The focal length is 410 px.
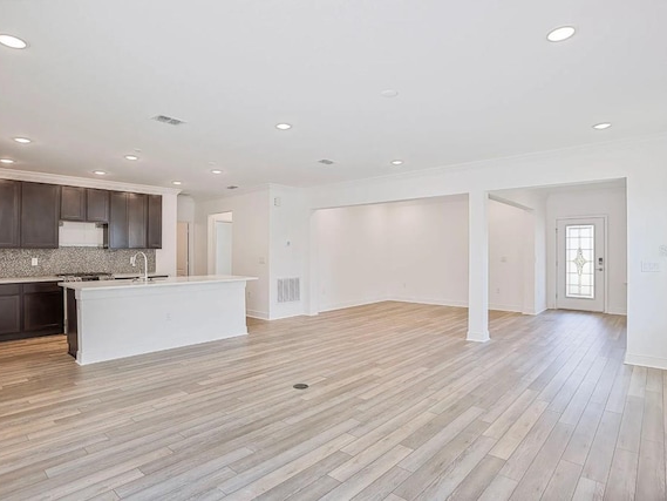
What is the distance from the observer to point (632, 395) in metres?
3.62

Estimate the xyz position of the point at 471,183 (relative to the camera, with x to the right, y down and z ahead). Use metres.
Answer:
(2.00, -0.97, 5.86)

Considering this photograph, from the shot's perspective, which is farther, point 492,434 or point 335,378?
point 335,378

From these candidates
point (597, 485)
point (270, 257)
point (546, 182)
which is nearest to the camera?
point (597, 485)

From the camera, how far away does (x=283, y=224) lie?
311 inches

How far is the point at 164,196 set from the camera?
7.96 metres

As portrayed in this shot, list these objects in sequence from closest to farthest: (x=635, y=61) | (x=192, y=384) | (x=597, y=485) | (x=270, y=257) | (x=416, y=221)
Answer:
(x=597, y=485), (x=635, y=61), (x=192, y=384), (x=270, y=257), (x=416, y=221)

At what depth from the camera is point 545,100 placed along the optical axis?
337 cm

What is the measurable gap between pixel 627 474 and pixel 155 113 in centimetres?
445

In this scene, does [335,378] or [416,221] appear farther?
[416,221]

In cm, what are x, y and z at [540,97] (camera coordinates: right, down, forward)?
(171, -125, 332)

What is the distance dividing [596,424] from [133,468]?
10.6 feet

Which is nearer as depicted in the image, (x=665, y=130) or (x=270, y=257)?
(x=665, y=130)

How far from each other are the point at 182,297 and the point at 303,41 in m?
4.14

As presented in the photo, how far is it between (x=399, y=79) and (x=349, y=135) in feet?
4.78

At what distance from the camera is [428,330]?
21.6 feet

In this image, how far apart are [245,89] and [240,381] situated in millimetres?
2708

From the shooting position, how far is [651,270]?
14.5ft

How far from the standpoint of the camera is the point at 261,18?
224cm

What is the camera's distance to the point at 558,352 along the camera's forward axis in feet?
16.9

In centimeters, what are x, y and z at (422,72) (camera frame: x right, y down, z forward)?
(63, -126, 288)

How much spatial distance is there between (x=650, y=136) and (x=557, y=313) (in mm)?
4734

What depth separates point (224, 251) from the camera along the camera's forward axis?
32.2 feet
